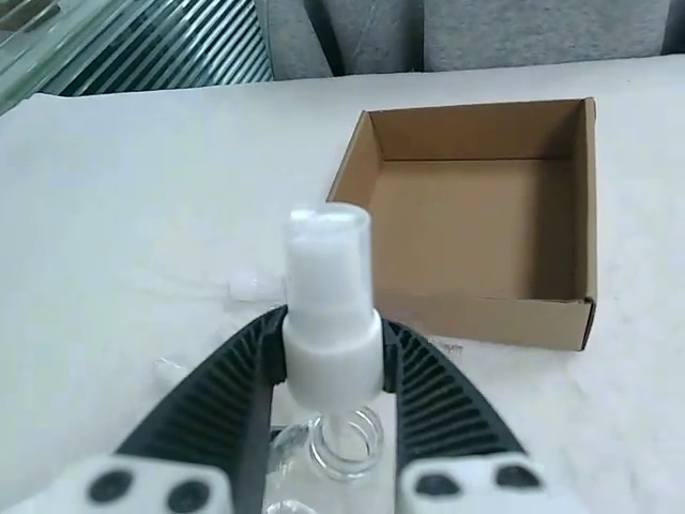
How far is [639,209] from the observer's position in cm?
30.0

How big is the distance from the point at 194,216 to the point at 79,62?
552 millimetres

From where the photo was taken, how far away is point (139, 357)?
33.5 centimetres

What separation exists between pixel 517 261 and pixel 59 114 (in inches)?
23.42

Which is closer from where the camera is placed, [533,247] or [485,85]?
[533,247]

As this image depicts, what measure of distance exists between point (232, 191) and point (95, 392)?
0.190m

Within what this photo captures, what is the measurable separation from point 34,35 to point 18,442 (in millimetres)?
747

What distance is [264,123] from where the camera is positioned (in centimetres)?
48.2

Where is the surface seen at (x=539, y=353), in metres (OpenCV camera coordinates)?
(0.101, 0.052, 0.262)

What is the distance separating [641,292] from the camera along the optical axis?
0.267 meters

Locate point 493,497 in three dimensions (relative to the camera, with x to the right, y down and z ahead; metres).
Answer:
(0.021, 0.035, 0.071)

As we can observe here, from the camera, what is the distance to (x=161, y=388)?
315mm

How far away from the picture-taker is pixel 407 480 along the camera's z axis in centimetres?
7.5

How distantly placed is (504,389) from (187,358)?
0.664 ft

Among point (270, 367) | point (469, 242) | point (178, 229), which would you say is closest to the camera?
point (270, 367)

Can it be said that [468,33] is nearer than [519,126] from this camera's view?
No

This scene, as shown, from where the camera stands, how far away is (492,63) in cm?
43.9

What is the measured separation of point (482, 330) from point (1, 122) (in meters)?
0.696

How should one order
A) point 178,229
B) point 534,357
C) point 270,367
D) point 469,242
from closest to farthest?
point 270,367, point 534,357, point 469,242, point 178,229

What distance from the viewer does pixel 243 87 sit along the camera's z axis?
54.2 centimetres

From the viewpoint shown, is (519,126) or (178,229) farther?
(178,229)

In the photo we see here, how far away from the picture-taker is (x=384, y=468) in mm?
248

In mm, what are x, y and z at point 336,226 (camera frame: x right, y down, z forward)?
(-4, -7, 111)
